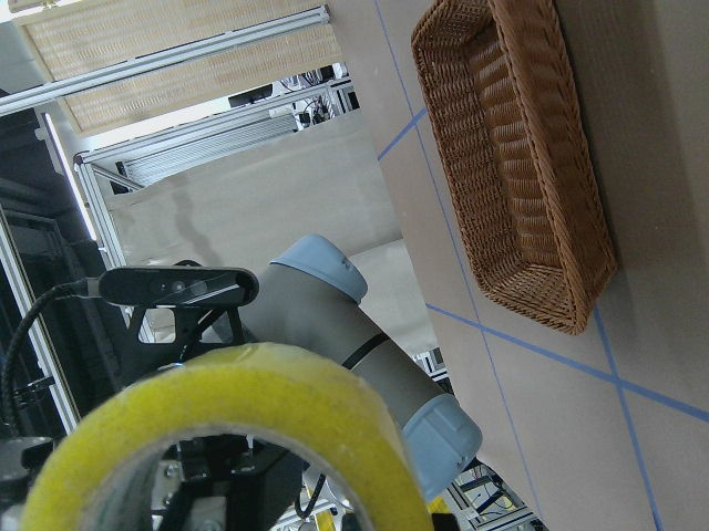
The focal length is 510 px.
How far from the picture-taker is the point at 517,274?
649 millimetres

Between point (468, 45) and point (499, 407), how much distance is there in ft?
2.29

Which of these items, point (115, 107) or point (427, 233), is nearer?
point (427, 233)

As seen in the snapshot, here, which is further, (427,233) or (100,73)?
(100,73)

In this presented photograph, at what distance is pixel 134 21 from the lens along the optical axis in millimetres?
1446

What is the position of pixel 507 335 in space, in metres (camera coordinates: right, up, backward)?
(0.251, -0.118, -0.837)

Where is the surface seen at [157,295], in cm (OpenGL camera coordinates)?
(-11.5, -1.9, -29.9)

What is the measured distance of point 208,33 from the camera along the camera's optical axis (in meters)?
1.47

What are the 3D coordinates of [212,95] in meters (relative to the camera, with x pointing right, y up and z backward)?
(-0.458, 0.540, -1.639)

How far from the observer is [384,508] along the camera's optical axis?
0.12 meters

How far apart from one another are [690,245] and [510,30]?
0.725 feet

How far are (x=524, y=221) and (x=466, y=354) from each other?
554 mm

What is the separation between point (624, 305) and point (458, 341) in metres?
0.66

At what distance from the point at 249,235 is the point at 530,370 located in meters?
1.18

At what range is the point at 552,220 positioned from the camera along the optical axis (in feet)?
1.47

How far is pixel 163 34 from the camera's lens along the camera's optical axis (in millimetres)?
1467

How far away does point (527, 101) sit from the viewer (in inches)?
16.66

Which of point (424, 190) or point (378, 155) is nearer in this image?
point (424, 190)

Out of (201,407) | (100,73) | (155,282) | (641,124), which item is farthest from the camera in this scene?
(100,73)

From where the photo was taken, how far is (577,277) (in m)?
0.45

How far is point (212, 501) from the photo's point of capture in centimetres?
21.5

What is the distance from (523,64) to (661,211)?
16.3cm

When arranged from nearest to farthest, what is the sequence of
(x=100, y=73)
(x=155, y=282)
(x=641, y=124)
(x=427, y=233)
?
(x=155, y=282)
(x=641, y=124)
(x=427, y=233)
(x=100, y=73)
